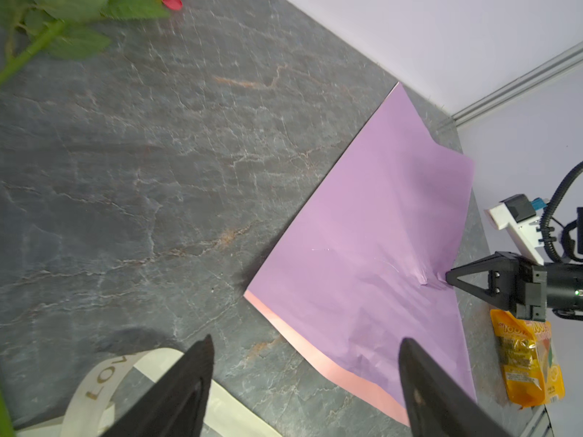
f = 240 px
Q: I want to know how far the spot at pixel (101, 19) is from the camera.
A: 22.1 cm.
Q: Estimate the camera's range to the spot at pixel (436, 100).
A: 66.9 cm.
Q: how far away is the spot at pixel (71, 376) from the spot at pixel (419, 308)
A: 38.7 cm.
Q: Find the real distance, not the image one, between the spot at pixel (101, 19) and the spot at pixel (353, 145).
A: 31.9 cm.
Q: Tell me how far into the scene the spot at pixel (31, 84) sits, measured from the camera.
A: 18.3 cm.
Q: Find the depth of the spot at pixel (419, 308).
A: 36.2 cm.
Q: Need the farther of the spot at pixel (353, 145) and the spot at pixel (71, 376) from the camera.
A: The spot at pixel (353, 145).
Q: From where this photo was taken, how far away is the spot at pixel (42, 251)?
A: 16.6 cm.
